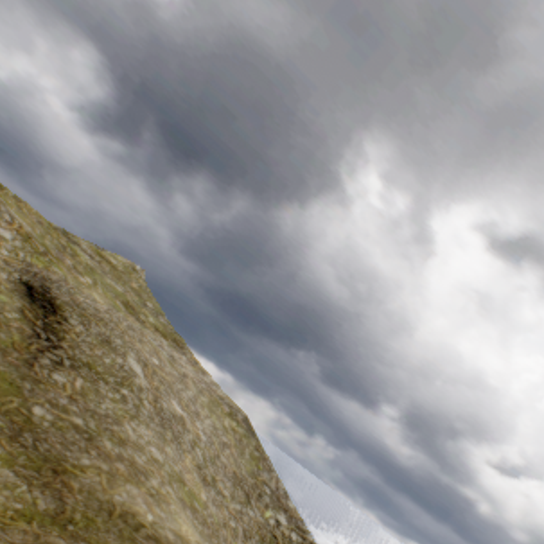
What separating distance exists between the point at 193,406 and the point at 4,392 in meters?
19.4

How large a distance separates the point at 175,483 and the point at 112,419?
5006 millimetres

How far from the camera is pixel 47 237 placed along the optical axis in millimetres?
52782

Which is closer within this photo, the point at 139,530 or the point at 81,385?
the point at 139,530

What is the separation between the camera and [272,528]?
42451 millimetres

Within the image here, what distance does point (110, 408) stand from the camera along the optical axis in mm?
31969

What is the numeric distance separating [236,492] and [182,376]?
1106 cm

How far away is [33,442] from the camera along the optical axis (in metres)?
24.7

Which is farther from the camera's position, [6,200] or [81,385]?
[6,200]

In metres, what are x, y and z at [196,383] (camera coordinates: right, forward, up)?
(-6.49, 49.99, -10.02)

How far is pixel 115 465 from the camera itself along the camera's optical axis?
2692 centimetres

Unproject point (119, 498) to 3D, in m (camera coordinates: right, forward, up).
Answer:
(-6.56, 24.34, -9.89)

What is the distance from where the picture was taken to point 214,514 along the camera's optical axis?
3570 cm

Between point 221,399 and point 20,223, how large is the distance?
74.0 ft

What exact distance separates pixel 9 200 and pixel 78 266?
7564 millimetres

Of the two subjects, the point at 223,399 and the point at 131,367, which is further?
the point at 223,399

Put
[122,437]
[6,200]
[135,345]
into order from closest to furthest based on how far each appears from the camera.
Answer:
1. [122,437]
2. [135,345]
3. [6,200]

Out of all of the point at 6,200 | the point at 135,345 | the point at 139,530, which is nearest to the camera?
the point at 139,530

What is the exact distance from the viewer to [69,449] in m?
25.7

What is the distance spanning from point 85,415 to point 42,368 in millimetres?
3628

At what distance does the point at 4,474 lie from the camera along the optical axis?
22.0 m

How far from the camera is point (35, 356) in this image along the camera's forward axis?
1228 inches

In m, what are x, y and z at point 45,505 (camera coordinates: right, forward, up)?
(-8.55, 21.65, -8.99)
